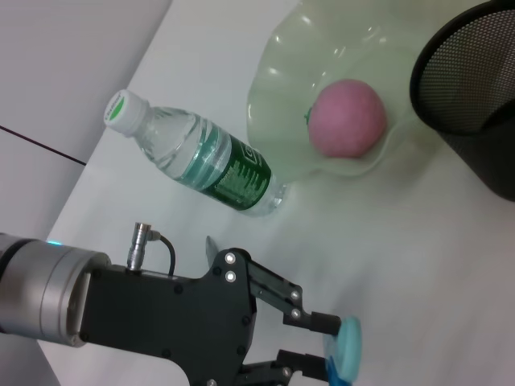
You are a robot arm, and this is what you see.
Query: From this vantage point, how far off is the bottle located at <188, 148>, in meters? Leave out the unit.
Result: 0.396
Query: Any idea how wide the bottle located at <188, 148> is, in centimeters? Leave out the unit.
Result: 5.7
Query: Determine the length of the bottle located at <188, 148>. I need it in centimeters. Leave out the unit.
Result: 17.9
